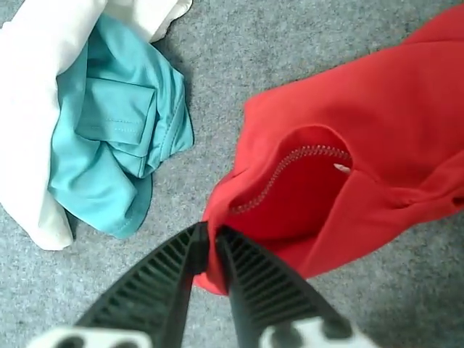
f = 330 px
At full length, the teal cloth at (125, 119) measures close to fourteen centimetres.
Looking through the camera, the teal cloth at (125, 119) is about twenty-four centimetres away.
